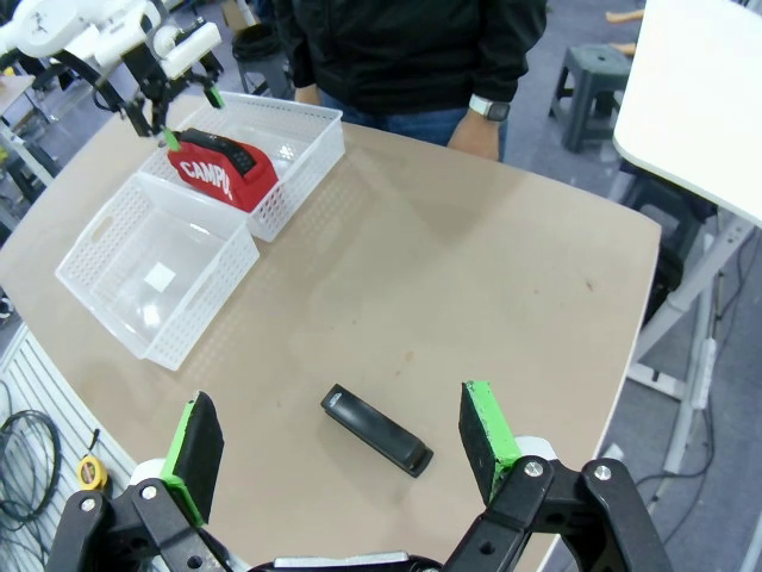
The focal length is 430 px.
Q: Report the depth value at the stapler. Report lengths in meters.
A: Around 0.390 meters.
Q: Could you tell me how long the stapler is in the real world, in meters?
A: My estimate is 0.119 meters.
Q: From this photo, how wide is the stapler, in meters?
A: Roughly 0.033 meters.
